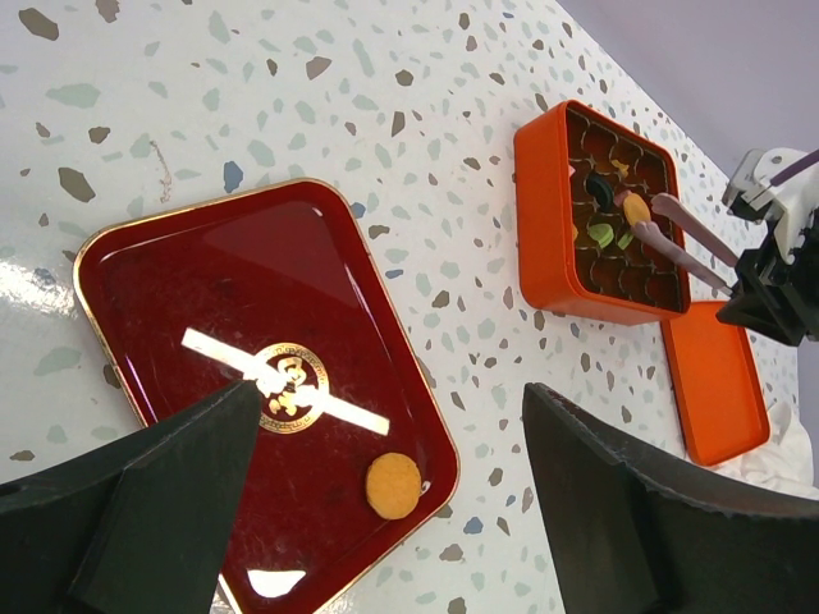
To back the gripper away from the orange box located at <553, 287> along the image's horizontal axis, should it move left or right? Left
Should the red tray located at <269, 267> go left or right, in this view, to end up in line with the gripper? Right
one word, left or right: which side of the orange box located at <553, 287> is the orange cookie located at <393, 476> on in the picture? Left
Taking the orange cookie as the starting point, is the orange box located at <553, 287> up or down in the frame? Up
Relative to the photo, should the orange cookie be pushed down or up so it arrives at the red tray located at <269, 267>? Up
